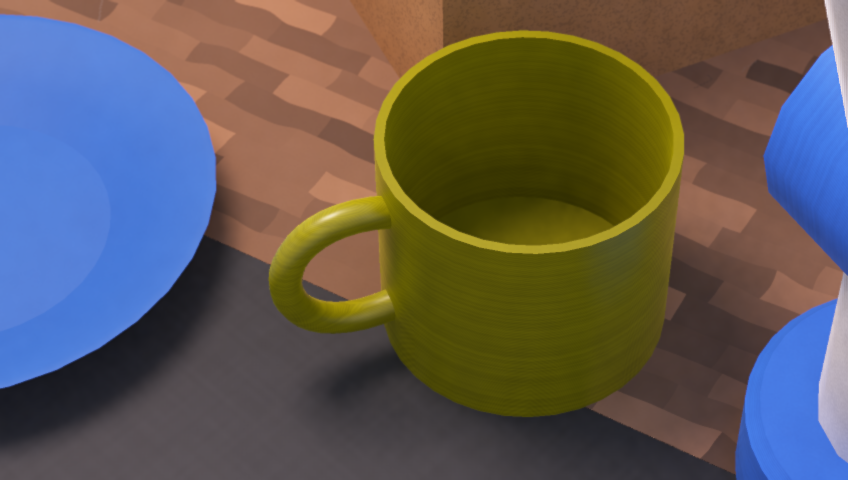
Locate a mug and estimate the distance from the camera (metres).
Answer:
(511, 179), 0.661 metres

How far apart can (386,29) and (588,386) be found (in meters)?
0.167

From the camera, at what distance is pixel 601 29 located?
680mm

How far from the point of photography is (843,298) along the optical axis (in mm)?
533

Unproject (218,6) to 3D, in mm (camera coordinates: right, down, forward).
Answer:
(-76, -86, 738)

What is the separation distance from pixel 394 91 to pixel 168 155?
0.104 meters

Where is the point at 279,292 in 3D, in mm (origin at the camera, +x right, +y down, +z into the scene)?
(-42, 15, 590)

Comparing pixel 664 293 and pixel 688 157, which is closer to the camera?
pixel 664 293

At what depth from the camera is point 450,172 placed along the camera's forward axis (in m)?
0.649

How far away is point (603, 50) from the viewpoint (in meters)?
0.609

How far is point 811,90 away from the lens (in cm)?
49.6

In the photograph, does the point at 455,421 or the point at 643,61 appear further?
the point at 643,61

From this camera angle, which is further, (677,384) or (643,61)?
(643,61)

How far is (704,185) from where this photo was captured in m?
0.676

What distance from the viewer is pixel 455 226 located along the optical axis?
0.660m

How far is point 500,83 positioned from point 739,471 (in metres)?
0.141

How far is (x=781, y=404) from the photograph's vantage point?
1.876ft

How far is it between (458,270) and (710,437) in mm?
100
